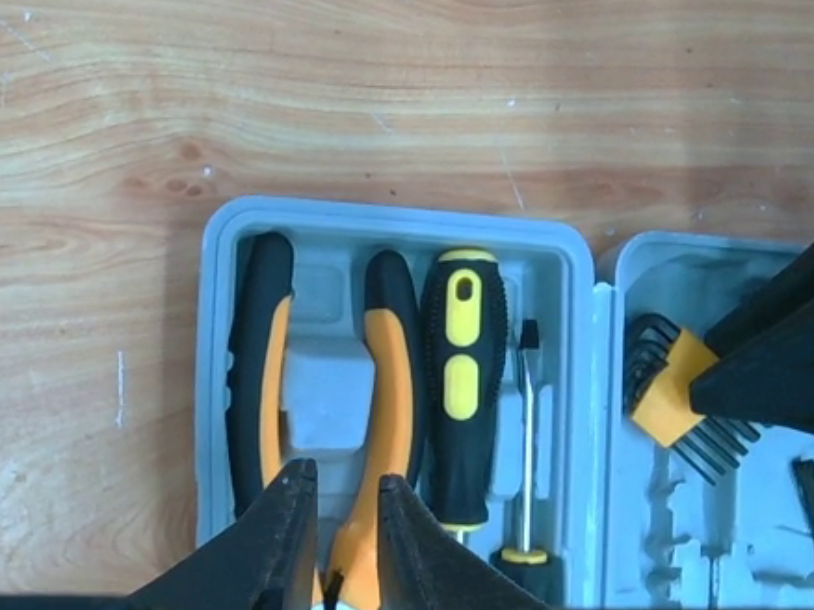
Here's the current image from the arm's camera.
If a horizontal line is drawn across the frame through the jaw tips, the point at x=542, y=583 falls below it.
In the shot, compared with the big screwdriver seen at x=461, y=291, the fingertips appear lower.
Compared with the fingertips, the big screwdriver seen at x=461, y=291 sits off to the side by 3.2cm to the right.
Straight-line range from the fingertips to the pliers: 6.9cm.
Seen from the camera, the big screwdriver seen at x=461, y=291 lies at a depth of 21.1cm.
